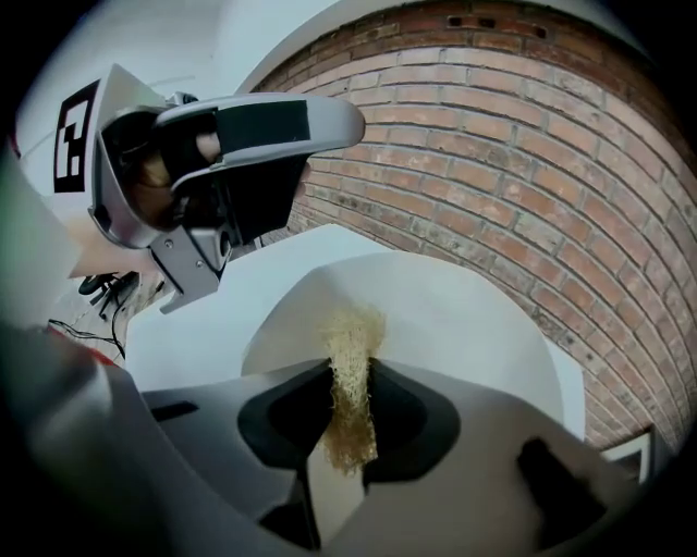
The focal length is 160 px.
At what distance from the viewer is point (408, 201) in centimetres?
43.8

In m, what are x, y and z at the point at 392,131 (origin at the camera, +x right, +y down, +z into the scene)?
(0.118, -0.414, 0.362)

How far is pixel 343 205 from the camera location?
2.059ft

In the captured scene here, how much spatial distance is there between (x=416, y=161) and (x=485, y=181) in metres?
0.181

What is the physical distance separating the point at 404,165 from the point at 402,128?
0.104 meters

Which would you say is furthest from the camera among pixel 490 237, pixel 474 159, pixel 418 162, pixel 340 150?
pixel 340 150

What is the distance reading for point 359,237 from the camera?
18.58 inches

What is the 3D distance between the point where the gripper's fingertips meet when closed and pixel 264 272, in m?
0.303

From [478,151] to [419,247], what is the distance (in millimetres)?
302

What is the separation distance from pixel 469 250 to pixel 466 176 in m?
0.186

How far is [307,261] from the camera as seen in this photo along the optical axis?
0.375 meters

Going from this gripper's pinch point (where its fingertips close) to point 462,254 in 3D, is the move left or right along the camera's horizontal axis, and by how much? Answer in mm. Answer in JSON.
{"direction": "right", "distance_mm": 311}

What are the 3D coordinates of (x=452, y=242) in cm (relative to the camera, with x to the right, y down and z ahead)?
(27.8, -9.9, 40.1)

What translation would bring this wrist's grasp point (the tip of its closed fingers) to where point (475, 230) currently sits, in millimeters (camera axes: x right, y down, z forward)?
(318, -174, 237)

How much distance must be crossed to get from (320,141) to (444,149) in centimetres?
41.7

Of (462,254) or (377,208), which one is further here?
(377,208)

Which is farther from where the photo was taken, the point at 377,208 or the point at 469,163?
the point at 377,208

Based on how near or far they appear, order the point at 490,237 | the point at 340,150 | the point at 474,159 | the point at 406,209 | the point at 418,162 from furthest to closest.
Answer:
the point at 340,150 > the point at 406,209 > the point at 418,162 > the point at 490,237 > the point at 474,159

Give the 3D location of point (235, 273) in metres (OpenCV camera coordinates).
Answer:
(-0.259, -0.011, 0.329)

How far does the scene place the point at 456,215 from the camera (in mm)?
363

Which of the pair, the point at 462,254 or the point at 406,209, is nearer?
the point at 462,254

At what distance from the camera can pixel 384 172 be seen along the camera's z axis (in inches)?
17.51

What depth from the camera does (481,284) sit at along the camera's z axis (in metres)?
0.203

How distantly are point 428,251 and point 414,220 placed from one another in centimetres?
10.4

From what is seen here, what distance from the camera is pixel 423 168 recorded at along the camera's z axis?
363 millimetres

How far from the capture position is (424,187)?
1.272 feet
